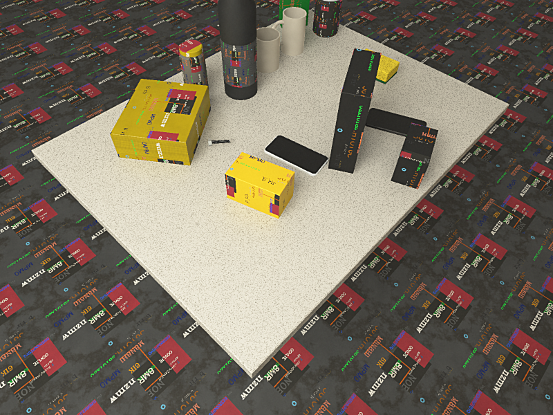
Query: Figure out whether the jar @ [193, 63] or the mug @ [292, 30] is nearer the camera.
Result: the jar
Query: Does the spot at [358, 148] sit beyond the 2200 millimeters mark from the camera?
Result: no
Query: what's the real distance the jar @ [193, 63] to the mug @ [292, 30]
(Unit: mm)
Result: 327 millimeters
Query: Measure the box @ [415, 155] to the spot at [358, 148], straight line. (Unit: mm)
Result: 119 millimeters
Query: Quick one: the box @ [415, 155] or the spot at [488, 46], which is farther out from the camera?
Result: the spot at [488, 46]
Query: 3000 millimeters — is the spot at [334, 95] closer than that to the camera?
Result: yes
Query: Give the 3D distance separating the spot at [334, 34] and the spot at [209, 44]. (Unit: mm)
Result: 1277 millimeters
